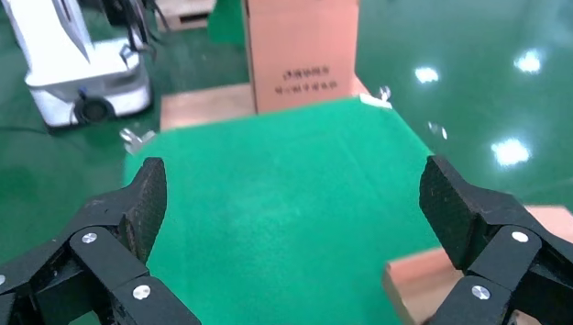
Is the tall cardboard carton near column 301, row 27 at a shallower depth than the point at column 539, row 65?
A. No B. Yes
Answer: B. Yes
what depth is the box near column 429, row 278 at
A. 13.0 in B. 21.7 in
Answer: B. 21.7 in
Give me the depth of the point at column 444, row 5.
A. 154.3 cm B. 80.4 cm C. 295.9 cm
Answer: C. 295.9 cm
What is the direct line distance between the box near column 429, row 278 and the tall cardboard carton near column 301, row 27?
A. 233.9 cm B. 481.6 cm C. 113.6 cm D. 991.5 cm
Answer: C. 113.6 cm
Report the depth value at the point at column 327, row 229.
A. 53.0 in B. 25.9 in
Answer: B. 25.9 in
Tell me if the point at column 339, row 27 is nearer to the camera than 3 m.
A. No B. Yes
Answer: B. Yes
